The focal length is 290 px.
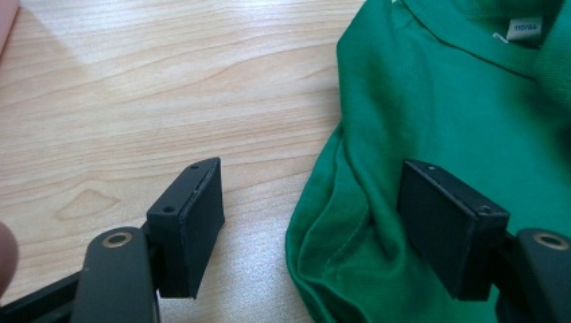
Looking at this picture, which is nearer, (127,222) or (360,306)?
(360,306)

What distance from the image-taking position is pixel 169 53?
15.1 cm

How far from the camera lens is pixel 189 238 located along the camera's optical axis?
0.066m

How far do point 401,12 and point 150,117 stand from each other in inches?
5.76

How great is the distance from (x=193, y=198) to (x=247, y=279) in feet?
0.133

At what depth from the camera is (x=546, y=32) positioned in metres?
0.153

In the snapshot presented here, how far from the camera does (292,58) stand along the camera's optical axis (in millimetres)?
152

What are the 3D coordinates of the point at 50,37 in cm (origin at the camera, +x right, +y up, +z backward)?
(-12.5, 6.6, -15.4)

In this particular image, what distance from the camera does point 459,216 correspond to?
0.066 meters

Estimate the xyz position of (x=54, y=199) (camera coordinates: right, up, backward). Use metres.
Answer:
(-0.086, -0.014, -0.108)

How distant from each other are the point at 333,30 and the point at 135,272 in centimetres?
15.6

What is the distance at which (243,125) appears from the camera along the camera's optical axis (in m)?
0.129

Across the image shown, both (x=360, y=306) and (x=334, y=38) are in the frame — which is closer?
(x=360, y=306)

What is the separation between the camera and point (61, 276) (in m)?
0.095

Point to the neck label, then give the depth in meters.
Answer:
(524, 27), 0.158 meters

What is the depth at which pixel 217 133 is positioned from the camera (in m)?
0.126

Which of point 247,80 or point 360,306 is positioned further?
point 247,80

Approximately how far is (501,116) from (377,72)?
6.2 centimetres
